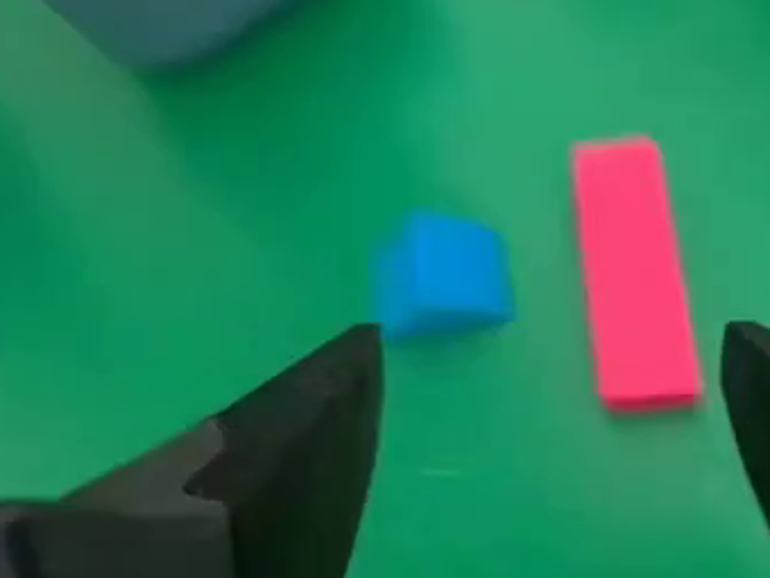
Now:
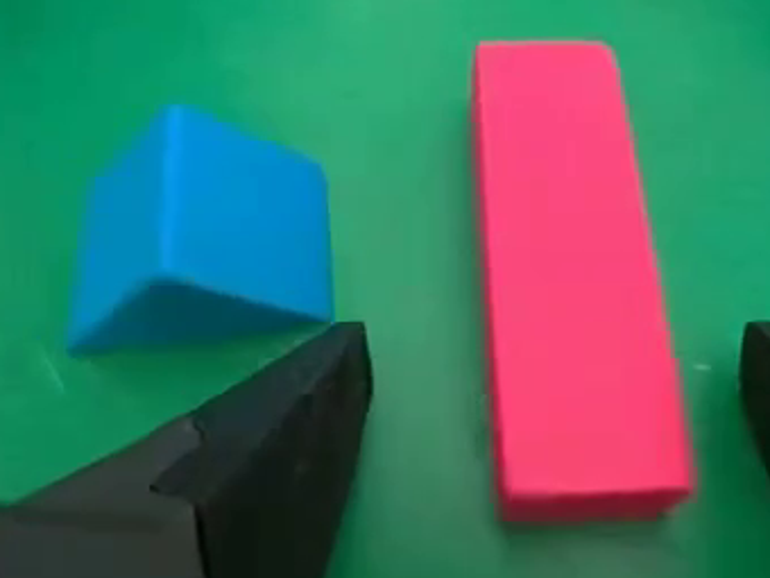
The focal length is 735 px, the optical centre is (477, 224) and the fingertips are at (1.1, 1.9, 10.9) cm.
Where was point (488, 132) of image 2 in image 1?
[582, 204]
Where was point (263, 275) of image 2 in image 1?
[475, 296]
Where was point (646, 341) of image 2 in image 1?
[674, 317]
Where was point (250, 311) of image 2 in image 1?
[469, 316]
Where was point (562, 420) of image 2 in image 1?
[630, 358]
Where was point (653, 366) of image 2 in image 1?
[679, 331]
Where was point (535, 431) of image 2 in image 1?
[616, 364]
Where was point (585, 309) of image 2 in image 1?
[642, 302]
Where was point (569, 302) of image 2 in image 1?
[634, 299]
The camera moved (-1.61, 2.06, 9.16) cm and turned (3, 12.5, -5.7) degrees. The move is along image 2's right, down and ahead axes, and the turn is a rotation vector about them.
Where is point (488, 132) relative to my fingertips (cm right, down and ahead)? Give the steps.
Match in image 1: (582, 204)
Lens distortion: small
Corrected for the turn = (582, 204) rotated by (-3, -12.5, 5.7) degrees = (421, 245)
Parallax in y = 245 − 132 = 113 px
Pixels from centre = 245 − 224 = 21 px
Depth = (focal length × move down − pixels from centre × move ahead) / parallax = (735 × 2.06 − 21 × 9.16) / 113 = (1514.1 − 192.36) / 113 = 1321.74 / 113 = 11.7 cm
Right of the camera = (x − centre x) × depth / focal length = (488 − 477) × 11.7 / 735 = 0.2 cm
Down from the camera = (y − centre y) × depth / focal length = (132 − 224) × 11.7 / 735 = -1.5 cm
Offset = (right, down, depth) − fingertips = (0.2, -1.5, 11.7) − (1.1, 1.9, 10.9) = (-0.9, -3.4, 0.8) cm
Between the fingers? no
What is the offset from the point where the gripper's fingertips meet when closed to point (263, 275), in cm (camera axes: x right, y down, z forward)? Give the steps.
Match in image 1: (475, 296)
Lens distortion: small
Corrected for the turn = (475, 296) rotated by (-3, -12.5, 5.7) degrees = (302, 329)
Parallax in y = 329 − 275 = 54 px
Pixels from centre = 329 − 224 = 105 px
Depth = (focal length × move down − pixels from centre × move ahead) / parallax = (735 × 2.06 − 105 × 9.16) / 54 = (1514.1 − 961.8) / 54 = 552.3 / 54 = 10.2 cm
Right of the camera = (x − centre x) × depth / focal length = (263 − 477) × 10.2 / 735 = -3.0 cm
Down from the camera = (y − centre y) × depth / focal length = (275 − 224) × 10.2 / 735 = 0.7 cm
Offset = (right, down, depth) − fingertips = (-3.0, 0.7, 10.2) − (1.1, 1.9, 10.9) = (-4.1, -1.2, -0.7) cm
Between the fingers? maybe
